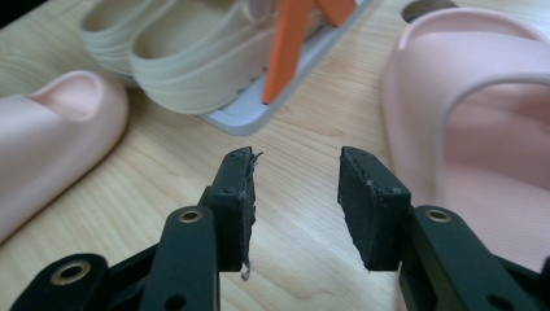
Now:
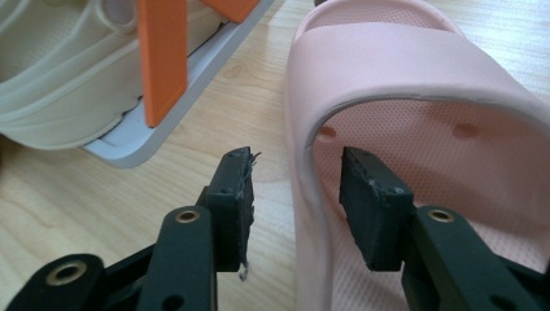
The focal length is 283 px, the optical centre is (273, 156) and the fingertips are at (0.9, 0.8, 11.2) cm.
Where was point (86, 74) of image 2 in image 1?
[226, 55]
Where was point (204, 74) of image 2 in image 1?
[308, 66]
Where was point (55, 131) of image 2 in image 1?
[192, 98]
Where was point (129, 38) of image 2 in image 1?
[257, 30]
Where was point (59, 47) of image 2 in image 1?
[213, 32]
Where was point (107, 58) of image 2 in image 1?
[241, 44]
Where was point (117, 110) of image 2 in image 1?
[237, 88]
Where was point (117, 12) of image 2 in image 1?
[257, 8]
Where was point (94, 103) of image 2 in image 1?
[224, 79]
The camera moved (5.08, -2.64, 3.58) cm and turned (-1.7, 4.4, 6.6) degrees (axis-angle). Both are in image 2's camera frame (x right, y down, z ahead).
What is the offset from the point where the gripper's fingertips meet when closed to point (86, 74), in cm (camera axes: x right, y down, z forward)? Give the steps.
Match in image 1: (226, 55)
Lens distortion: small
With the camera's turn undone = (226, 55) rotated by (1.7, -4.4, -6.6) degrees = (191, 51)
Shift in x = 191 - 86 = 105 px
Pixels from centre = 191 - 273 = -82 px
Depth = (focal length · move right - pixels from centre · move ahead) / shift = (283 · 5.08 - (-82) · 3.58) / 105 = (1437.64 - (-293.56)) / 105 = 1731.2 / 105 = 16.5 cm
Right of the camera ≈ -11.1 cm
Down from the camera ≈ -4.8 cm
From the fingertips = (right, down, depth) - fingertips = (-11.1, -4.8, 16.5) - (0.9, 0.8, 11.2) = (-12.0, -5.6, 5.3) cm
Between the fingers? no
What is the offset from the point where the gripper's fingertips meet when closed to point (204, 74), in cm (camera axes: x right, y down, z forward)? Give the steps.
Match in image 1: (308, 66)
Lens distortion: small
With the camera's turn undone = (308, 66) rotated by (1.7, -4.4, -6.6) degrees = (275, 55)
Shift in x = 275 - 204 = 71 px
Pixels from centre = 275 - 273 = 2 px
Depth = (focal length · move right - pixels from centre · move ahead) / shift = (283 · 5.08 - 2 · 3.58) / 71 = (1437.64 - 7.16) / 71 = 1430.48 / 71 = 20.1 cm
Right of the camera = (x - centre x) · depth / focal length = (204 - 273) · 20.1 / 283 = -4.9 cm
Down from the camera = (y - centre y) · depth / focal length = (74 - 156) · 20.1 / 283 = -5.8 cm
From the fingertips = (right, down, depth) - fingertips = (-4.9, -5.8, 20.1) - (0.9, 0.8, 11.2) = (-5.8, -6.6, 8.9) cm
Between the fingers? no
